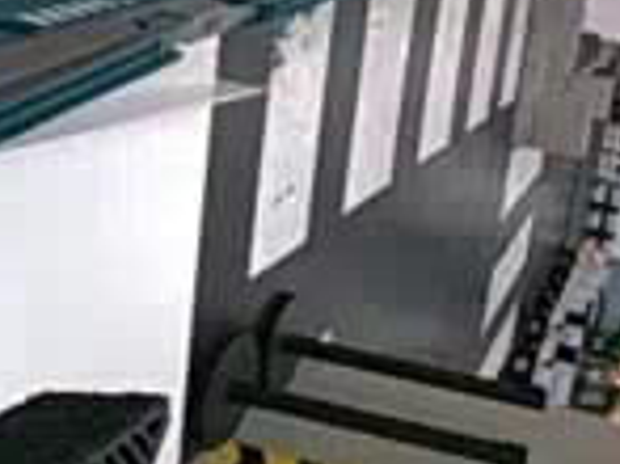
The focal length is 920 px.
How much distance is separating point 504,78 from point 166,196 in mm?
5376

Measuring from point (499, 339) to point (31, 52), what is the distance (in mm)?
8050

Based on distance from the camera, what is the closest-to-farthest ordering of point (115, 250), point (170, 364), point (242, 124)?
point (115, 250) < point (170, 364) < point (242, 124)

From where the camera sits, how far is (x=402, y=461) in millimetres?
2784

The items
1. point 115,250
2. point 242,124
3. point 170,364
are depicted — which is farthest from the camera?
point 242,124

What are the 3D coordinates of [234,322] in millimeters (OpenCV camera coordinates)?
(-199, 254, 2778)

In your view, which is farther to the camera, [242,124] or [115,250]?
[242,124]

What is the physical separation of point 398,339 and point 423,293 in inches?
15.88

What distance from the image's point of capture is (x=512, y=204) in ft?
24.02

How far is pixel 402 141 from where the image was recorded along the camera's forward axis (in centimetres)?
395.2

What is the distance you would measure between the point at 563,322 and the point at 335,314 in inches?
295.77

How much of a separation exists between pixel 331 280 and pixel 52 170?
115.39 inches

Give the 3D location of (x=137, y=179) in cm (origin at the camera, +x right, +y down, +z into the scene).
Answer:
(-10.8, -3.6, 63.5)

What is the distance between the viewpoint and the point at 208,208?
8.077 feet

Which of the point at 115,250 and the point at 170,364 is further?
the point at 170,364

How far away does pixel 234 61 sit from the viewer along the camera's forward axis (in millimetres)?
2350

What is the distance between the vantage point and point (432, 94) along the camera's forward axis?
4220mm

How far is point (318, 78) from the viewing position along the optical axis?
289.7 centimetres

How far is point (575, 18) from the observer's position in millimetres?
6886

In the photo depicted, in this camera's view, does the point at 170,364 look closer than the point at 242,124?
Yes

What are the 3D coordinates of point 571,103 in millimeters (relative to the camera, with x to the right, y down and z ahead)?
(1954, -958, 6632)

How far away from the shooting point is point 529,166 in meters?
7.75

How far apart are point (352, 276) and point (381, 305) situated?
1.749 feet
